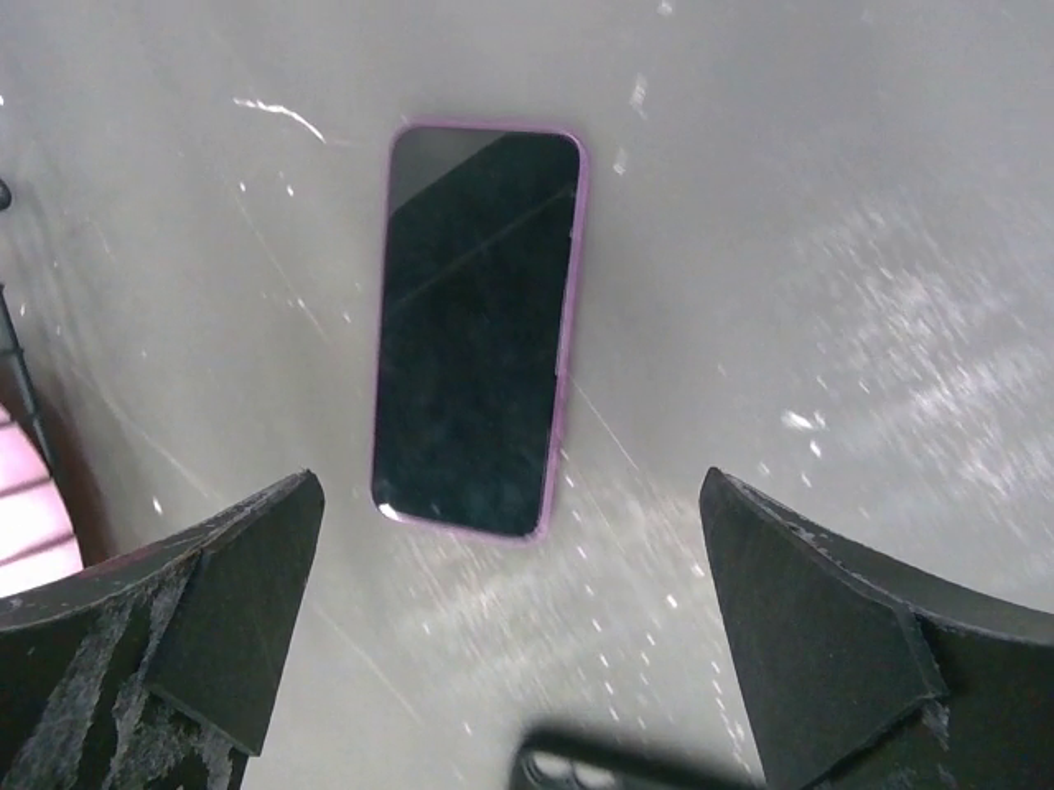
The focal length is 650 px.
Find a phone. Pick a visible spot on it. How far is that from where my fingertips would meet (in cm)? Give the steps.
Where the fingertips would meet: pixel (510, 488), depth ≈ 14.9 cm
Phone: pixel (485, 198), depth ≈ 22.3 cm
Forward = object depth − fingertip depth = 22.3 − 14.9 = 7.4 cm
Right of the fingertips ≈ -1.1 cm
Down from the fingertips ≈ -9.0 cm
Straight-line distance = √(forward² + right² + down²) = √(7.4² + (-1.1)² + (-9.0)²) = 11.7 cm
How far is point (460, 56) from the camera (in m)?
0.224
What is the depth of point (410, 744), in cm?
28.2
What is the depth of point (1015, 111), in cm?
18.8
